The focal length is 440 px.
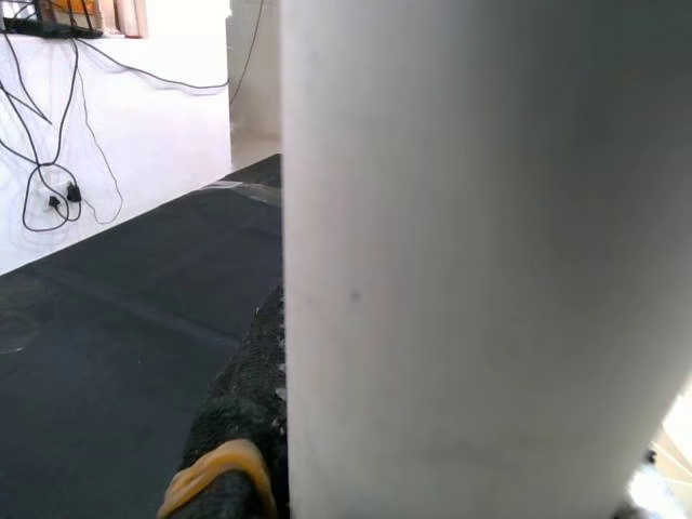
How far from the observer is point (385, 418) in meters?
0.061

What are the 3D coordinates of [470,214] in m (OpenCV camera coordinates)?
(0.013, -0.005, 0.050)

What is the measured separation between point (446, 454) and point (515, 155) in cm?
4.2

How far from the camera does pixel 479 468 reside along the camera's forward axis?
64 millimetres

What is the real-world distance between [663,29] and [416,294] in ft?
0.123

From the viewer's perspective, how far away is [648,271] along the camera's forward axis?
52mm

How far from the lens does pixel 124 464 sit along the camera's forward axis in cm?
28.9

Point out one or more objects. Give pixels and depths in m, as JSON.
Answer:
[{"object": "leg", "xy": [476, 261], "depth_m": 0.052}]

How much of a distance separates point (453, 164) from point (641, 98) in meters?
0.020

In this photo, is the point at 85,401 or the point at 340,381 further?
the point at 85,401

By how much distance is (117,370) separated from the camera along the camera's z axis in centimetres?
35.8

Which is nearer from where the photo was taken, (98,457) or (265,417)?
(265,417)

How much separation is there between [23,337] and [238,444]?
1.394ft

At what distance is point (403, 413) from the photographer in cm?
6.1

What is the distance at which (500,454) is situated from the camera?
0.205ft

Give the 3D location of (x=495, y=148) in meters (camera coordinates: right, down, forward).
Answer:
(0.015, -0.012, 0.047)

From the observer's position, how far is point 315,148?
0.174ft
